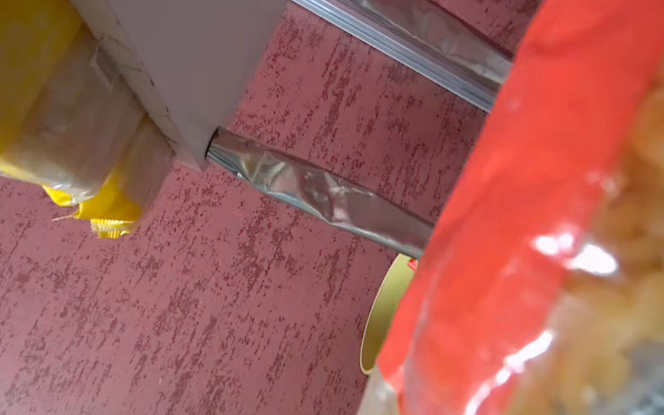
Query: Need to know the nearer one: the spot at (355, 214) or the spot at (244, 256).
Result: When the spot at (355, 214) and the spot at (244, 256) are compared by distance to the camera, the closer is the spot at (355, 214).
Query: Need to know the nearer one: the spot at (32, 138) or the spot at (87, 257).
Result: When the spot at (32, 138) and the spot at (87, 257) are compared by distance to the camera, the closer is the spot at (32, 138).
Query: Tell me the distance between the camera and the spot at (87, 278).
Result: The z-distance from the camera to the spot at (87, 278) is 51.7 centimetres.
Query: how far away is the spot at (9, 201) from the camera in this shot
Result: The spot at (9, 201) appears at a camera distance of 52.4 centimetres.
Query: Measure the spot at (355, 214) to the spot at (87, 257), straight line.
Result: In the real scene, the spot at (355, 214) and the spot at (87, 257) are separated by 33.6 centimetres, point to point.
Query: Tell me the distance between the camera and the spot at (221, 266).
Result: Along the camera's viewing axis, the spot at (221, 266) is 54.1 centimetres out.
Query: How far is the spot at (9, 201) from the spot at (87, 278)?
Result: The distance of the spot at (9, 201) from the spot at (87, 278) is about 11.0 centimetres.
